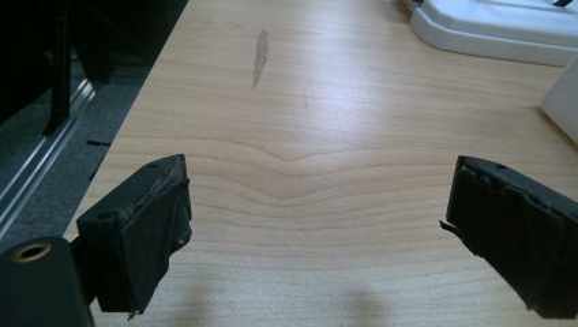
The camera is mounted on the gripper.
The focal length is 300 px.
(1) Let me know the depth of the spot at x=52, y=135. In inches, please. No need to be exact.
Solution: 37
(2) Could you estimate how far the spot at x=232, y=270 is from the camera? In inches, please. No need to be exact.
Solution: 4
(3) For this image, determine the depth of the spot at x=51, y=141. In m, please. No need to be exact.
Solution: 0.93
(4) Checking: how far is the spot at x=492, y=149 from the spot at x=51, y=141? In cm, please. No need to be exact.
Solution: 115
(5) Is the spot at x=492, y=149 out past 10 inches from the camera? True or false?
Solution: False.
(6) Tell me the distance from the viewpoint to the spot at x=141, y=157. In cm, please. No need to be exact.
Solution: 14
